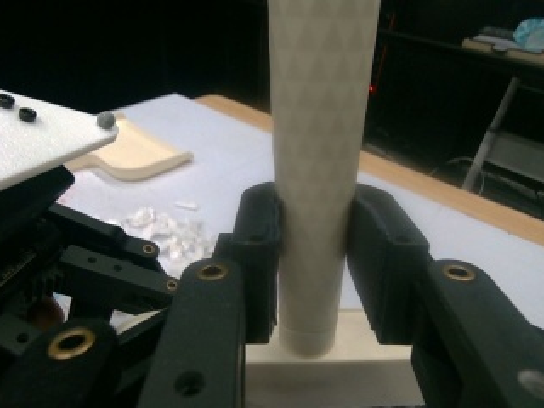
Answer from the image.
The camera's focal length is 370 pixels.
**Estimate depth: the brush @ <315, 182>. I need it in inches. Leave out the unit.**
3.3

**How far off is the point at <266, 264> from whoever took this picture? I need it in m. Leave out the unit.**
0.074

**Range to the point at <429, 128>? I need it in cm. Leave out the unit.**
173.3

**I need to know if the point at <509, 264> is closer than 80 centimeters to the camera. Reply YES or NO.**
YES

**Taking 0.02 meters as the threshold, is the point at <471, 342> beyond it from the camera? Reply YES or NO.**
YES

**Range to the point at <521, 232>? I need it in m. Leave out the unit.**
0.458

